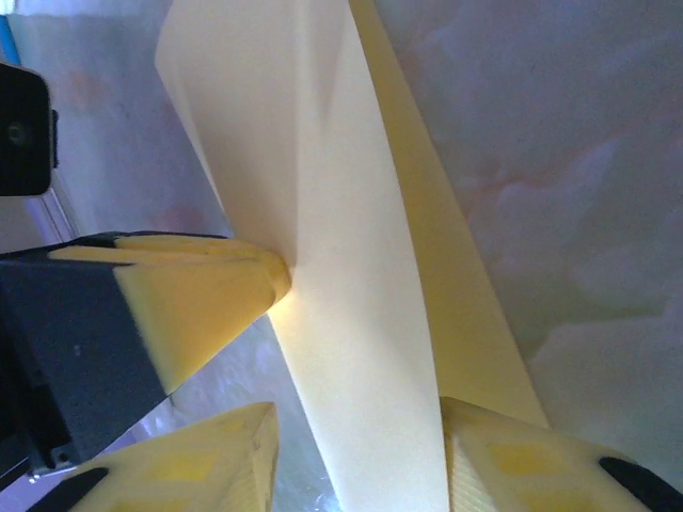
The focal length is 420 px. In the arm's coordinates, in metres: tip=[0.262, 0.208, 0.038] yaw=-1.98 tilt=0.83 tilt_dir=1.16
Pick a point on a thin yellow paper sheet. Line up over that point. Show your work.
Thin yellow paper sheet: pixel (267, 79)
Spot straight below the gripper: (423, 367)
Gap right in the image ≈ -0.057 m
Gap up in the image ≈ 0.069 m
Image right, in the arm's axes = (cos(yaw), sin(yaw)) = (cos(-1.98), sin(-1.98)) = (-0.398, -0.917)
Image up, in the arm's axes = (-sin(yaw), cos(yaw)) = (0.917, -0.398)
Move = gap right · image right + gap up · image up = -0.057 · (-0.398, -0.917) + 0.069 · (0.917, -0.398) = (0.086, 0.025) m
Target = tip + move = (0.262, 0.208) + (0.086, 0.025) = (0.348, 0.233) m
Length of the move = √(0.086² + 0.025²) = 0.090 m
Lined up already (within 0.02 m)? 0.090 ≥ 0.02, so no
